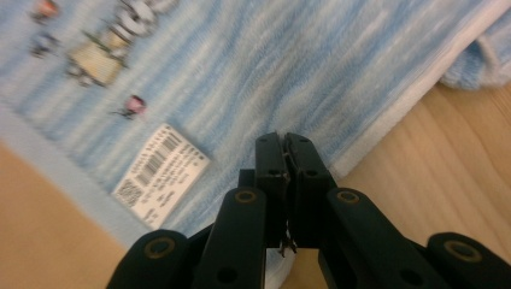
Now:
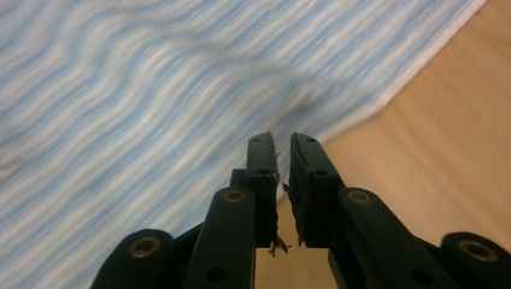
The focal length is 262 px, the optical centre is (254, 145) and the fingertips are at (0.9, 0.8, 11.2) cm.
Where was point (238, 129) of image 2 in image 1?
[242, 133]
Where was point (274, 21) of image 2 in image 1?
out of view
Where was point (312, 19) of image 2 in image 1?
out of view
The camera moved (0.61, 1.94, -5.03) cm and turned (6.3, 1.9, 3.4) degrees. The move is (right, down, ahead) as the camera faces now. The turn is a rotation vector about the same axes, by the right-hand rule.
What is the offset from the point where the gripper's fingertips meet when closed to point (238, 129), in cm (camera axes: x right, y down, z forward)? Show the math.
In image 1: (242, 133)
Lens distortion: small
Without the rotation = (242, 133) rotated by (-6.3, -1.9, -3.4) degrees = (233, 163)
Disparity in y = 163 - 129 = 34 px
Pixels from centre = 163 - 145 = 18 px
Depth = (focal length * move down - pixels from centre * move ahead) / disparity = (262 * 1.94 - 18 * (-5.03)) / 34 = (508.28 - (-90.54)) / 34 = 598.82 / 34 = 17.6 cm
Right of the camera = (x - centre x) * depth / focal length = (238 - 254) * 17.6 / 262 = -1.1 cm
Down from the camera = (y - centre y) * depth / focal length = (129 - 145) * 17.6 / 262 = -1.1 cm
Offset = (right, down, depth) - fingertips = (-1.1, -1.1, 17.6) - (0.9, 0.8, 11.2) = (-2.0, -1.9, 6.4) cm
Would the fingertips close on that exact spot? no
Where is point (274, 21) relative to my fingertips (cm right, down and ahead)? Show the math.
In image 1: out of view, so can't triangulate
Depth: about 18.3 cm
Right of the camera = (x - centre x) * depth / focal length = (274 - 254) * 18.3 / 262 = 1.4 cm
Down from the camera = (y - centre y) * depth / focal length = (21 - 145) * 18.3 / 262 = -8.7 cm
Offset = (right, down, depth) - fingertips = (1.4, -8.7, 18.3) - (0.9, 0.8, 11.2) = (0.5, -9.5, 7.1) cm
Would the fingertips close on that exact spot? no
